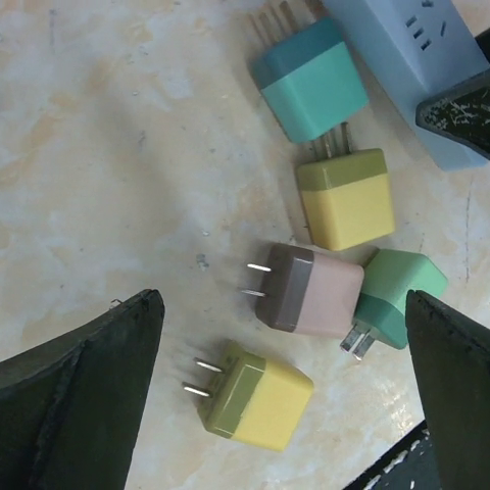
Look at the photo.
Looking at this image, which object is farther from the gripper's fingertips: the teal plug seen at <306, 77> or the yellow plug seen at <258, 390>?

The teal plug.

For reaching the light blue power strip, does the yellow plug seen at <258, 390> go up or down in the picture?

Up.

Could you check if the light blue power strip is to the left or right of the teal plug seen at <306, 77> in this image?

Right.

